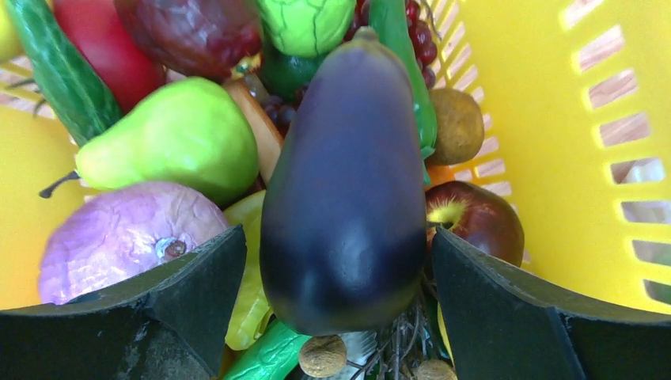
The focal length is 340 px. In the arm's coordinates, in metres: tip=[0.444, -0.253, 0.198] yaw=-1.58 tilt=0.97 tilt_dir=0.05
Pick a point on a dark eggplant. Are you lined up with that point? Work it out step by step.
Dark eggplant: pixel (343, 221)
Spot straight below the gripper: (338, 233)
Gap right in the image: about 0.004 m
Gap up in the image: about 0.005 m
Image right, in the arm's axes = (cos(yaw), sin(yaw)) = (cos(-1.58), sin(-1.58)) = (-0.009, -1.000)
Image up, in the arm's axes = (-sin(yaw), cos(yaw)) = (1.000, -0.009)
Move = gap right * image right + gap up * image up = 0.004 * (-0.009, -1.000) + 0.005 * (1.000, -0.009) = (0.005, -0.004) m
Goal = tip + move = (0.444, -0.253) + (0.005, -0.004) = (0.449, -0.257) m
Length of the move = sqrt(0.005^2 + (-0.004)^2) = 0.006 m
Lined up (within 0.02 m)? 0.006 < 0.02, so yes
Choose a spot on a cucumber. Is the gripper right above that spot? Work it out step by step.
Cucumber: pixel (75, 91)
Spot straight below the gripper: (338, 233)
Gap right in the image: about -0.136 m
Gap up in the image: about 0.068 m
Image right, in the arm's axes = (cos(yaw), sin(yaw)) = (cos(-1.58), sin(-1.58)) = (-0.009, -1.000)
Image up, in the arm's axes = (-sin(yaw), cos(yaw)) = (1.000, -0.009)
Move = gap right * image right + gap up * image up = -0.136 * (-0.009, -1.000) + 0.068 * (1.000, -0.009) = (0.069, 0.135) m
Goal = tip + move = (0.444, -0.253) + (0.069, 0.135) = (0.513, -0.118) m
Length of the move = sqrt(0.069^2 + 0.135^2) = 0.152 m
Lined up (within 0.02 m)? 0.152 >= 0.02, so no
